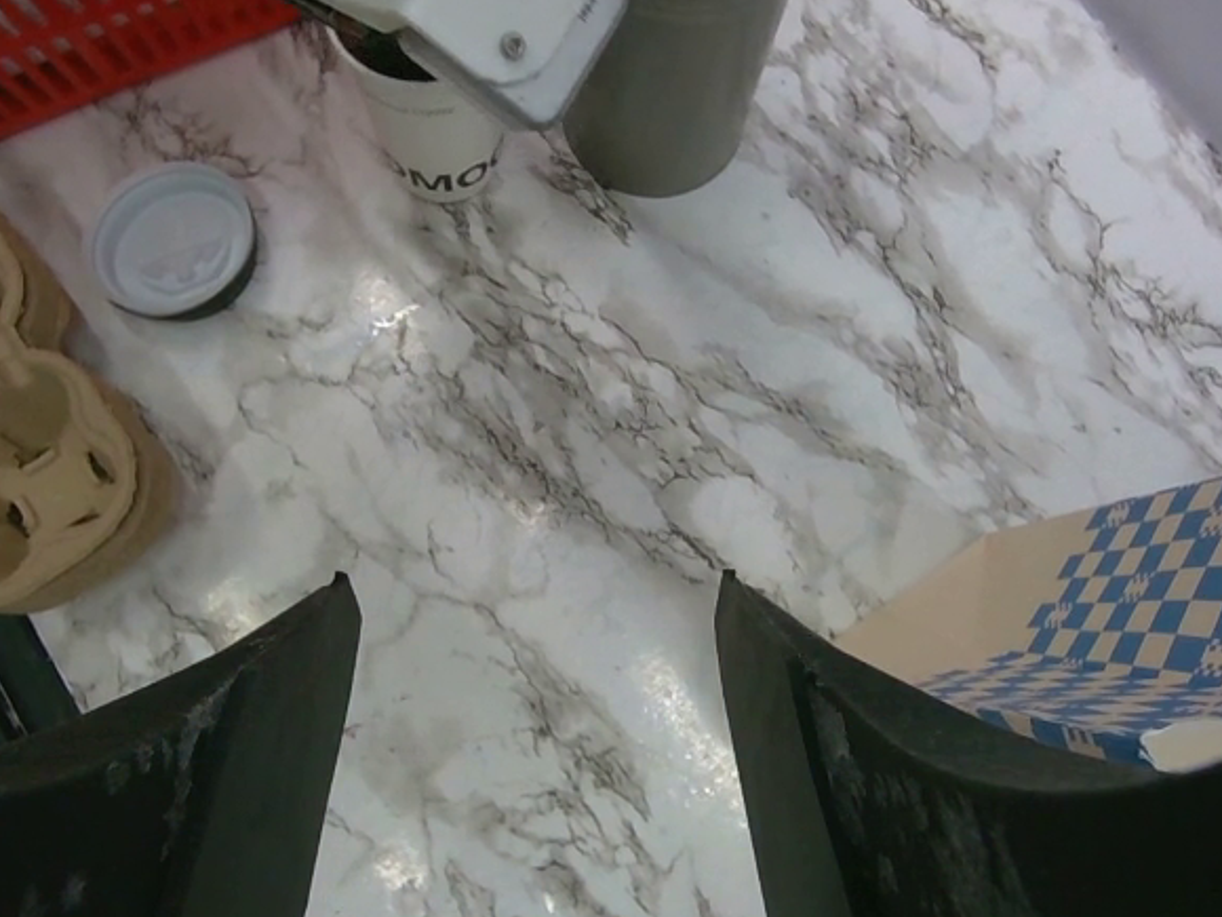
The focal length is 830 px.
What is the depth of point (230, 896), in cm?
9.4
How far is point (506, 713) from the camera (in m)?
0.418
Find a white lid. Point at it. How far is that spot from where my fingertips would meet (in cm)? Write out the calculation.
Where the fingertips would meet: pixel (534, 607), depth ~ 14.9 cm
White lid: pixel (171, 241), depth ~ 45.5 cm
Ahead = object depth - fingertip depth = 45.5 - 14.9 = 30.6 cm
Right of the fingertips ~ -21.4 cm
Down from the fingertips ~ -16.2 cm
Straight-line distance = sqrt(ahead**2 + right**2 + down**2) = sqrt(30.6**2 + (-21.4)**2 + (-16.2)**2) = 40.7 cm
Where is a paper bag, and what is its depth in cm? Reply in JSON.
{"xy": [1079, 629], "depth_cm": 29.1}
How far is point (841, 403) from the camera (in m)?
0.454
